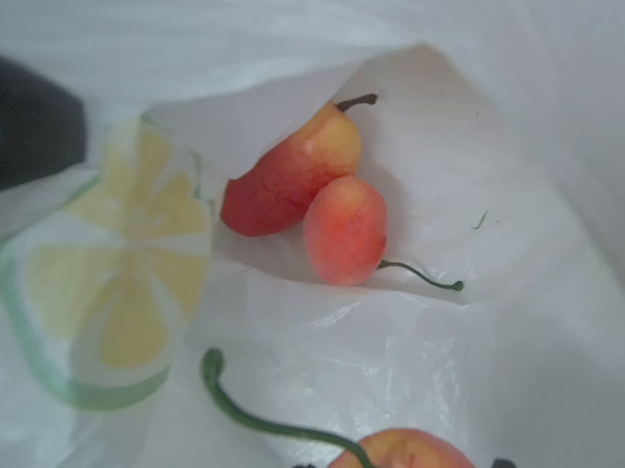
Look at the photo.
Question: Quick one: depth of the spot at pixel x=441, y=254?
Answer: 191 mm

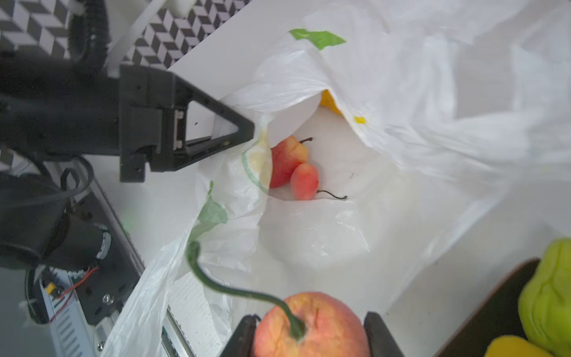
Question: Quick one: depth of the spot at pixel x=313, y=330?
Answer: 71 mm

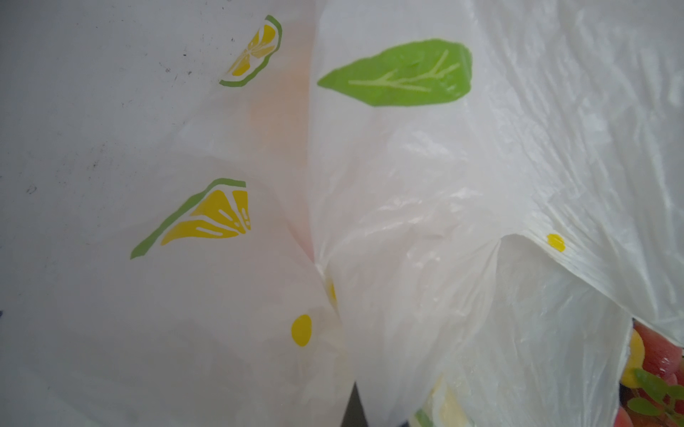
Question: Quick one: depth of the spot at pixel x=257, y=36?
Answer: 239 mm

